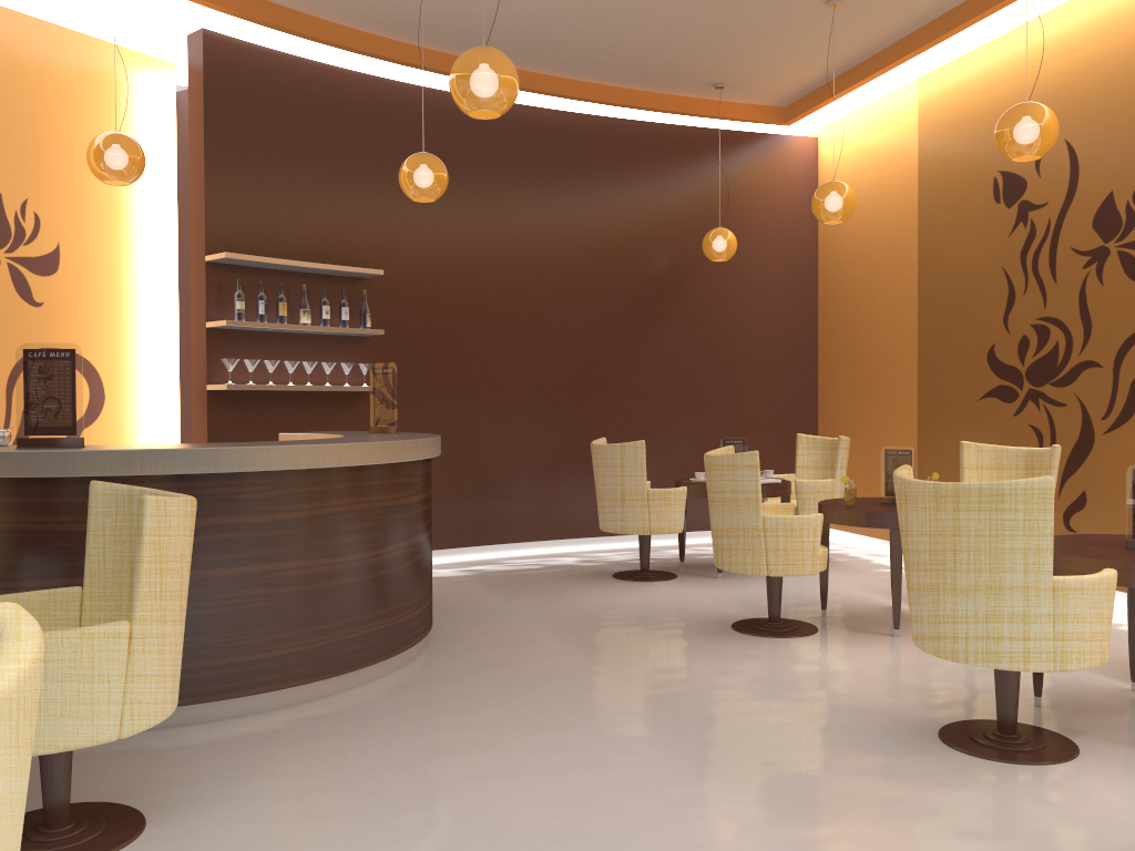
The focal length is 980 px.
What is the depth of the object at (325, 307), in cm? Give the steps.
Opposite edges: (325, 287), (325, 327)
Actual span ≈ 29.0 cm
Apparent span = 327 − 287 = 40 px
Depth = focal length × actual span ÷ apparent span = 980 × 29.0 ÷ 40 = 710.5 cm
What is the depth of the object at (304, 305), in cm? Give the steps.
Opposite edges: (303, 284), (303, 325)
Actual span ≈ 29.6 cm
Apparent span = 325 − 284 = 41 px
Depth = focal length × actual span ÷ apparent span = 980 × 29.6 ÷ 41 = 707.5 cm
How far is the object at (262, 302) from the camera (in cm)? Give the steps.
Opposite edges: (261, 281), (261, 323)
Actual span ≈ 28.5 cm
Apparent span = 323 − 281 = 42 px
Depth = focal length × actual span ÷ apparent span = 980 × 28.5 ÷ 42 = 665.0 cm
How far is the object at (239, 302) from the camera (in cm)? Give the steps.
Opposite edges: (239, 280), (239, 321)
Actual span ≈ 28.0 cm
Apparent span = 321 − 280 = 41 px
Depth = focal length × actual span ÷ apparent span = 980 × 28.0 ÷ 41 = 669.3 cm
